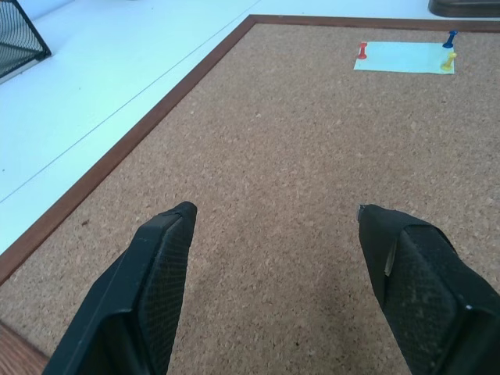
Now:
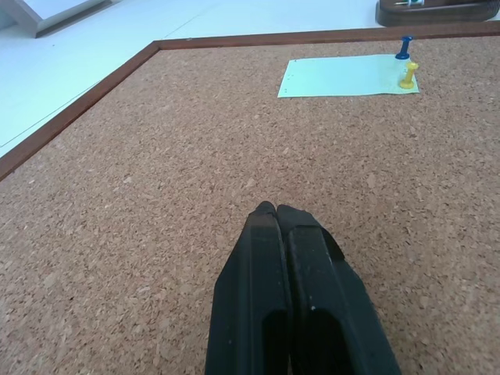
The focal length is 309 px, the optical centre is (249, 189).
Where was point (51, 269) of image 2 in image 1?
[226, 158]
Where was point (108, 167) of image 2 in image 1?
[242, 107]
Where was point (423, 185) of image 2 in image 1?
[444, 130]
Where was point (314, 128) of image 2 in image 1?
[379, 92]
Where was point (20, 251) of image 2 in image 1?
[203, 149]
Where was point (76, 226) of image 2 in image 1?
[233, 138]
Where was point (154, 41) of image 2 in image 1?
[250, 15]
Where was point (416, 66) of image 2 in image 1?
[455, 55]
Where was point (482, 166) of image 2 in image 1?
[482, 121]
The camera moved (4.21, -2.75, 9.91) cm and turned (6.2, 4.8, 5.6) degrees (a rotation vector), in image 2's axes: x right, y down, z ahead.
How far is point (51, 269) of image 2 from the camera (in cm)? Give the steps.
In image 1: (226, 158)
Lens distortion: small
Corrected for the turn = (226, 158) rotated by (-6.2, -4.8, -5.6) degrees = (199, 195)
Disparity in x = 199 - 51 = 148 px
Pixels from centre = 199 - 249 = -50 px
Depth = (focal length * move right - pixels from centre * move ahead) / disparity = (309 * 4.21 - (-50) * 9.91) / 148 = (1300.89 - (-495.5)) / 148 = 1796.39 / 148 = 12.1 cm
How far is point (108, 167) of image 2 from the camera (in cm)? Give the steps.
In image 1: (242, 107)
Lens distortion: small
Corrected for the turn = (242, 107) rotated by (-6.2, -4.8, -5.6) degrees = (210, 144)
Disparity in x = 210 - 108 = 102 px
Pixels from centre = 210 - 249 = -39 px
Depth = (focal length * move right - pixels from centre * move ahead) / disparity = (309 * 4.21 - (-39) * 9.91) / 102 = (1300.89 - (-386.49)) / 102 = 1687.38 / 102 = 16.5 cm
